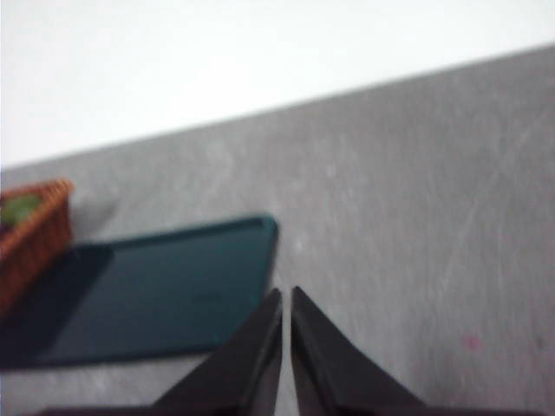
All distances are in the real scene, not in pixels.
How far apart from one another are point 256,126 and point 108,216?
0.28 m

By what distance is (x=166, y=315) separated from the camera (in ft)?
1.07

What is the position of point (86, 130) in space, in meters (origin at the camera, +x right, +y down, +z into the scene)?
(-0.396, -0.153, 0.786)

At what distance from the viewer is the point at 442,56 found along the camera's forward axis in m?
0.65

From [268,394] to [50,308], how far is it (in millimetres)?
368

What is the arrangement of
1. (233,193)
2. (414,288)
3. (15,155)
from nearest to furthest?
(414,288)
(233,193)
(15,155)

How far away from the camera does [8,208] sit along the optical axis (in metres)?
0.46

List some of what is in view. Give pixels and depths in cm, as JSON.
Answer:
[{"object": "desk", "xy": [416, 217], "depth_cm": 35.4}]

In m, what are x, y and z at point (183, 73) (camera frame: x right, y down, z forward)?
(-0.182, -0.241, 0.706)

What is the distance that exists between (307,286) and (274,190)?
0.575ft

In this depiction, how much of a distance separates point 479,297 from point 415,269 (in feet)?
0.16

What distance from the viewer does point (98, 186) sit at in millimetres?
627

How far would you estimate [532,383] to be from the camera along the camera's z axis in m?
0.21

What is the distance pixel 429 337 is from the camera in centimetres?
25.1

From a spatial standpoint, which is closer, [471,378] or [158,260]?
[471,378]

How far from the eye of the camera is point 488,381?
0.22 m

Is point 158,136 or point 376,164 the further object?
point 158,136

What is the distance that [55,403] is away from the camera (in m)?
0.29
